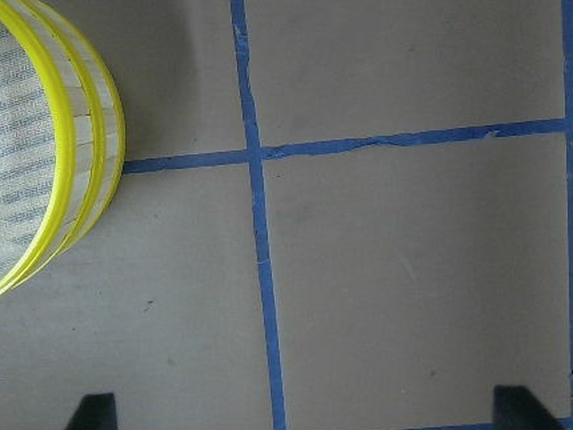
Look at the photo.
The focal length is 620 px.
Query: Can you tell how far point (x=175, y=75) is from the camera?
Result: Approximately 18.0 in
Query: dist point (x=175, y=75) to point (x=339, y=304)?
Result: Approximately 8.6 in
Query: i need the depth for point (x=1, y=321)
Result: Approximately 19.6 in
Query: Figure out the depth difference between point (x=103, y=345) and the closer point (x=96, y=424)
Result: Approximately 14.6 in
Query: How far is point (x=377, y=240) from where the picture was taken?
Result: Approximately 19.1 in
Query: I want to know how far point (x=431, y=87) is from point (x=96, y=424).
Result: Approximately 15.3 in
